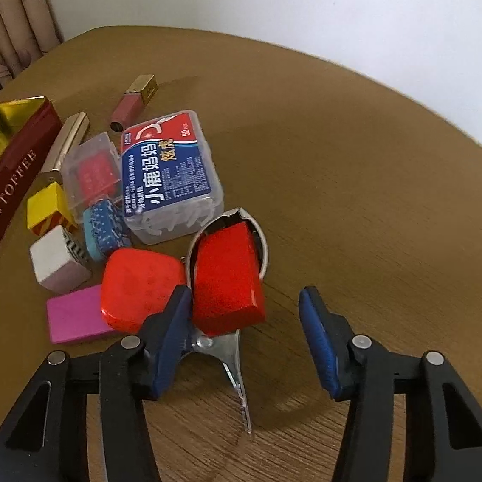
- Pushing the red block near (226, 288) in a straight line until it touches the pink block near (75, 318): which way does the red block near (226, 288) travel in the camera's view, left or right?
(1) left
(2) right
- (1)
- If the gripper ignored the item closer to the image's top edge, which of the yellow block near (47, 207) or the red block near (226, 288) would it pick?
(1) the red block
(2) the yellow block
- (1)
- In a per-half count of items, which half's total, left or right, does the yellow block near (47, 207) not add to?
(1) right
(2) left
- (1)
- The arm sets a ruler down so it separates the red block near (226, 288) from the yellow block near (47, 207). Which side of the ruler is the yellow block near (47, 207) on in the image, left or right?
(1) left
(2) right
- (1)
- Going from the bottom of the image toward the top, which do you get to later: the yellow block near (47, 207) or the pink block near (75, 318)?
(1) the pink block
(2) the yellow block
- (2)
